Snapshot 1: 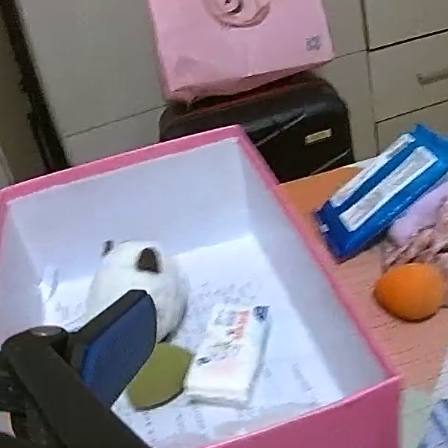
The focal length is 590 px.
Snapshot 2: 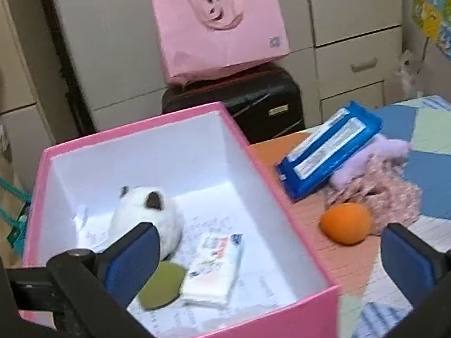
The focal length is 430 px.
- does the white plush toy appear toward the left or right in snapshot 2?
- left
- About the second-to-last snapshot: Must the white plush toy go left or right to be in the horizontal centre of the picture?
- right
